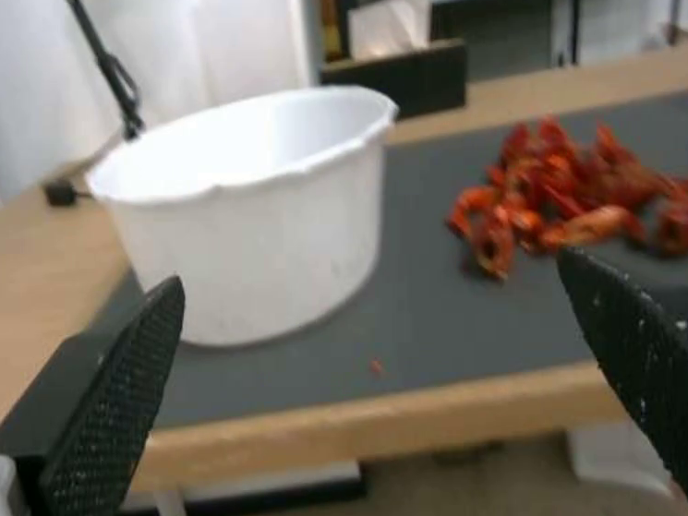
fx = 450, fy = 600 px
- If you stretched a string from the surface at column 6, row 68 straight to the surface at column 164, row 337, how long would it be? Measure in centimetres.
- 100.8 cm
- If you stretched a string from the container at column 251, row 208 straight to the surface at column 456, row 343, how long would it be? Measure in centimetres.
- 15.1 cm
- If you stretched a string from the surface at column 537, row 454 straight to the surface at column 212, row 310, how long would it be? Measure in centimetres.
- 110.0 cm
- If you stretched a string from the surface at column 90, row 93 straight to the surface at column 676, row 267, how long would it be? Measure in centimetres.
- 94.6 cm
